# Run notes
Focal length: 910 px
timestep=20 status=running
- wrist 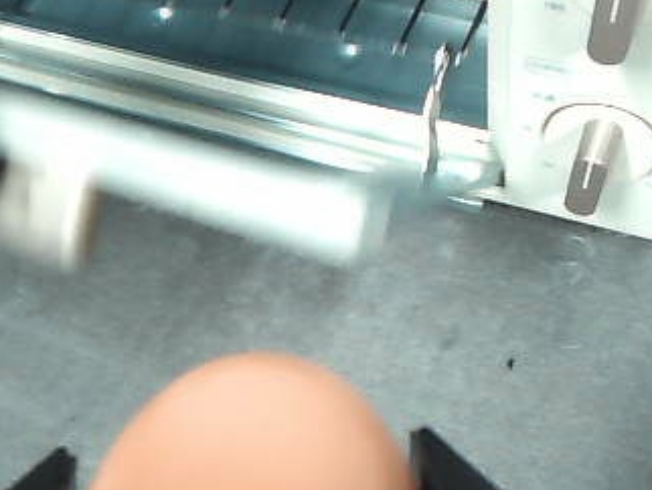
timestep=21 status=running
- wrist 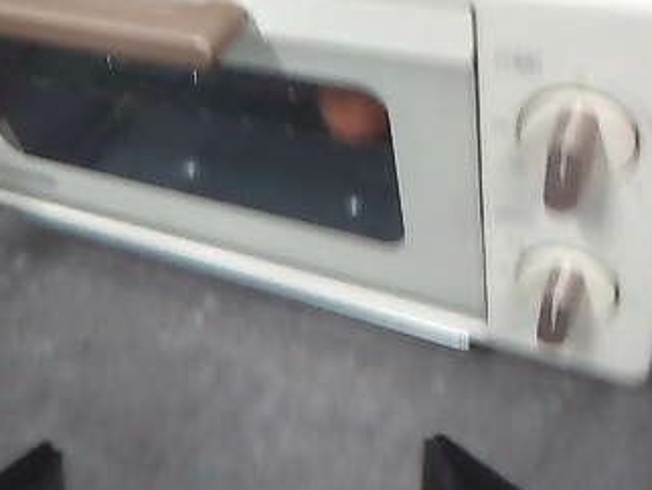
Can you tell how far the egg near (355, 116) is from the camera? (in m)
0.366 m
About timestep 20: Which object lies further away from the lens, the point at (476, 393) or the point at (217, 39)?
the point at (217, 39)
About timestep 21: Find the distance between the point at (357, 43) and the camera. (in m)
0.307 m
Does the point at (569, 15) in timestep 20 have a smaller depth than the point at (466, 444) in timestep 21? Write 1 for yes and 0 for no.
1
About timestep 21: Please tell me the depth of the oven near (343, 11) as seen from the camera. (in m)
0.299 m
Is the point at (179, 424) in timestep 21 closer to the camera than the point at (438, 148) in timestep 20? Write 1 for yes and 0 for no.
0
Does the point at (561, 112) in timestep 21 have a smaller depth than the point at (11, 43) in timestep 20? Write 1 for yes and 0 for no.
1
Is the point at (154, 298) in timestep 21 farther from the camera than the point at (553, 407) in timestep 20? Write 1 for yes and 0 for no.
1
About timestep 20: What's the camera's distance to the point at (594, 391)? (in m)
0.346 m
